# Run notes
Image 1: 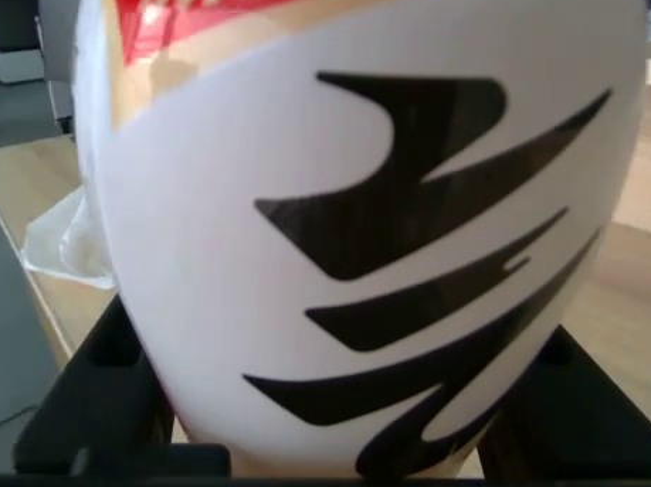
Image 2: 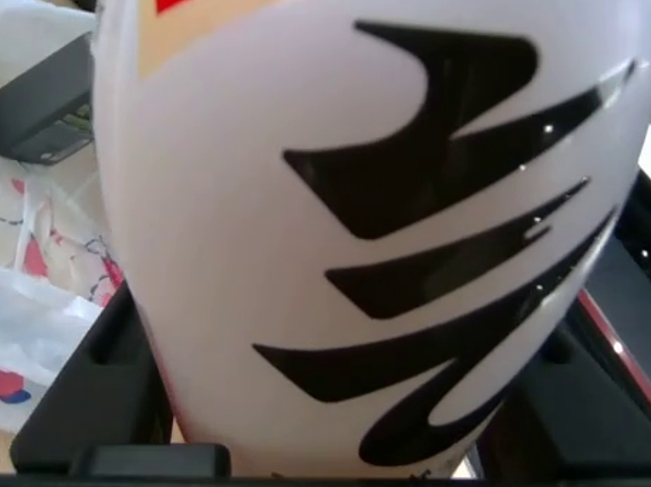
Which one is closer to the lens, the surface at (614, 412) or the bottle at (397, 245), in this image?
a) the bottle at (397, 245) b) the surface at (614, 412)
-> a) the bottle at (397, 245)
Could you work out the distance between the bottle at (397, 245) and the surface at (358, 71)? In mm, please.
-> 20 mm
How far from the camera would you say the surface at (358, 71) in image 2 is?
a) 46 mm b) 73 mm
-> a) 46 mm
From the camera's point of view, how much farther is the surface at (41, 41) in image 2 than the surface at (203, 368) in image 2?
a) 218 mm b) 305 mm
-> a) 218 mm
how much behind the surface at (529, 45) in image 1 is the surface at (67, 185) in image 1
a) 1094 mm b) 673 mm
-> b) 673 mm
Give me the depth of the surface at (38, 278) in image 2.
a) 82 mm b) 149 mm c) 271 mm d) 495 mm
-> c) 271 mm
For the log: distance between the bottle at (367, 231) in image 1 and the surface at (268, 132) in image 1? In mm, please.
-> 15 mm
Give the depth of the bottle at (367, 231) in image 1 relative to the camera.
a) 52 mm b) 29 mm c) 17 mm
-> a) 52 mm
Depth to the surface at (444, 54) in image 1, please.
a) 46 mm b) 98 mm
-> a) 46 mm
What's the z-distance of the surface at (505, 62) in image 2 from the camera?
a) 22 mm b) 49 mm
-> b) 49 mm
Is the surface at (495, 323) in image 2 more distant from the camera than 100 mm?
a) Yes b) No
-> b) No
